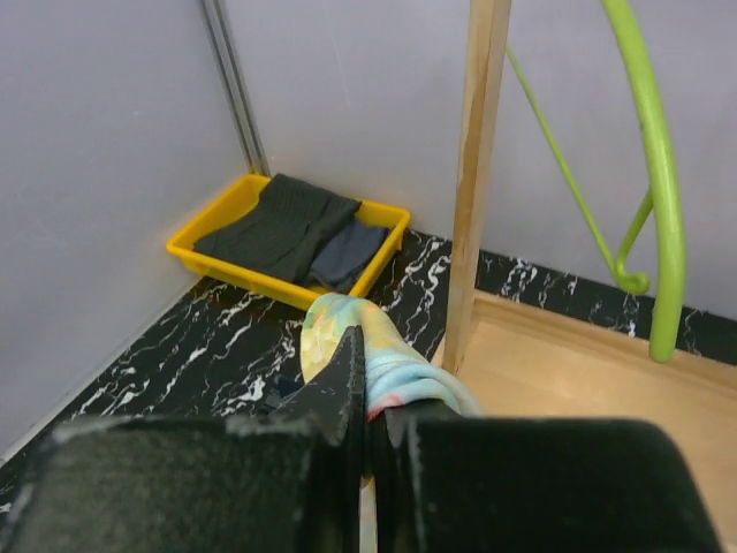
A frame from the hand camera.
Question: does the floral cloth seen at 328,328 sit closer to the lens than point 50,342 does
Answer: Yes

Question: Can you tell me which is farther away, point 565,55 or point 151,402?
Answer: Point 151,402

Question: depth of point 552,19
(Unit: cm)
Answer: About 51.3 cm

